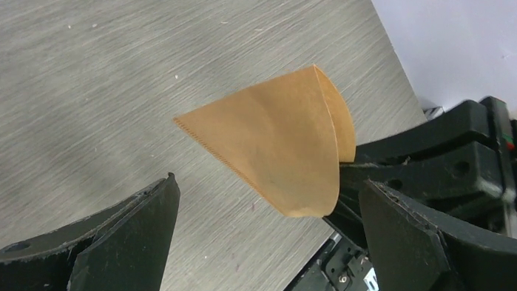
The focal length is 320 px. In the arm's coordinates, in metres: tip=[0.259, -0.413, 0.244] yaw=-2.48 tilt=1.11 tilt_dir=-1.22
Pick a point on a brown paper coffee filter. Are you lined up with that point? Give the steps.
Brown paper coffee filter: pixel (276, 129)
Spot straight below the gripper: (158, 192)
Gap right in the image ≈ 0.005 m
Gap up in the image ≈ 0.029 m
Image right, in the arm's axes = (cos(yaw), sin(yaw)) = (cos(-2.48), sin(-2.48)) = (-0.789, -0.614)
Image up, in the arm's axes = (-sin(yaw), cos(yaw)) = (0.614, -0.789)
Move = gap right × image right + gap up × image up = 0.005 × (-0.789, -0.614) + 0.029 × (0.614, -0.789) = (0.014, -0.026) m
Target = tip + move = (0.259, -0.413) + (0.014, -0.026) = (0.273, -0.439) m
Distance to move = √(0.014² + (-0.026)²) = 0.030 m
Lined up (within 0.02 m)? 0.030 ≥ 0.02, so no
